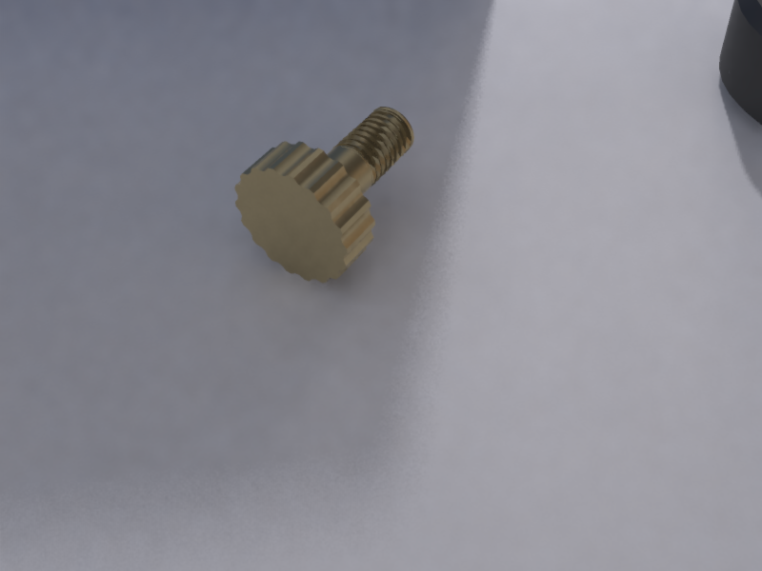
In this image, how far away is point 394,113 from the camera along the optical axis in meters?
0.300

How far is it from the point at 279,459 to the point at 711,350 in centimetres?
11.7

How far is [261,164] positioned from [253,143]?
0.215 feet

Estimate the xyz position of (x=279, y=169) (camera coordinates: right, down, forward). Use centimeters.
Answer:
(-2.6, -3.0, 26.6)

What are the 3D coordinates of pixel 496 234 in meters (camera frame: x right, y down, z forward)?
(0.034, -0.015, 0.301)

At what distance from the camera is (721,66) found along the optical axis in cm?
34.6

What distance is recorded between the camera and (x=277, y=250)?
28.8 centimetres

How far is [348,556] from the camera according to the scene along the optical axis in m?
0.230

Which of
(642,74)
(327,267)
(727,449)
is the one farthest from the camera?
(642,74)

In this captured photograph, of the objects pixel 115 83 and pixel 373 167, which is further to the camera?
pixel 115 83

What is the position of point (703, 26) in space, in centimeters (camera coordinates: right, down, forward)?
(11.9, -9.5, 37.5)

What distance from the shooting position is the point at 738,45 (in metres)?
0.329

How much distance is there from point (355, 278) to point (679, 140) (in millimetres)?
120

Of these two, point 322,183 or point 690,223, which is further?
point 690,223

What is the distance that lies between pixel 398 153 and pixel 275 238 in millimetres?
46

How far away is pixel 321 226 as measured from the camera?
10.58 inches

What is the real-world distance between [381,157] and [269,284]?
0.159ft

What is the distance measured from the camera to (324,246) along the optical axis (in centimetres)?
27.4

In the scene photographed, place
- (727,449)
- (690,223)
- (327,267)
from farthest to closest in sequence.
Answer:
(690,223)
(327,267)
(727,449)

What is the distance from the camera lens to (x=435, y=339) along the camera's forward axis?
274 millimetres

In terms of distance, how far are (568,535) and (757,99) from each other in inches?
6.62

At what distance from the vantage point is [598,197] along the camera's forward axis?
12.26 inches
